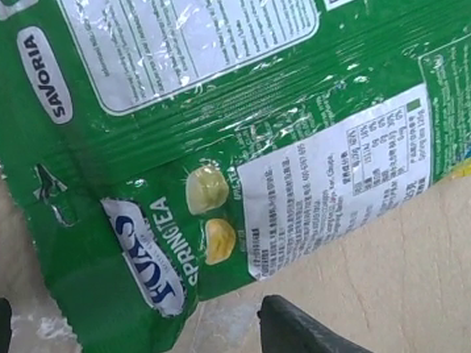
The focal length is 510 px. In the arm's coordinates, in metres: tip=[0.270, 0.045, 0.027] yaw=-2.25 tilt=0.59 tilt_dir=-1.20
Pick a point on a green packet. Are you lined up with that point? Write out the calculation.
Green packet: at (236, 100)
Where the gripper would land: (135, 309)
Error right in the image ≈ 0.021 m
Error up in the image ≈ 0.060 m
Image right, in the arm's axes = (cos(yaw), sin(yaw)) = (cos(-2.25), sin(-2.25)) = (-0.628, -0.778)
Image up, in the arm's axes = (-sin(yaw), cos(yaw)) = (0.778, -0.628)
Move = error right × image right + error up × image up = 0.021 × (-0.628, -0.778) + 0.060 × (0.778, -0.628) = (0.033, -0.054) m
New position = tip + move = (0.270, 0.045) + (0.033, -0.054) = (0.303, -0.009) m
Length of the move = √(0.033² + (-0.054)²) = 0.063 m
Lined up (within 0.02 m)? 0.063 ≥ 0.02, so no
